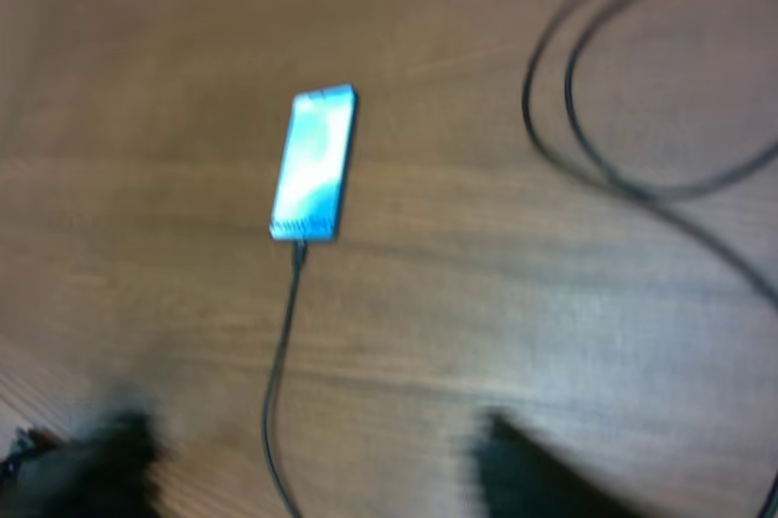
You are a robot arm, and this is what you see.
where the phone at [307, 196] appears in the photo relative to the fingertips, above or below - Above.
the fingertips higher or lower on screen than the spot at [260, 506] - Higher.
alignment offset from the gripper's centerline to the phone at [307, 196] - Left: 1.6 cm; down: 6.4 cm.
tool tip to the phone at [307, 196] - 37.0 cm.
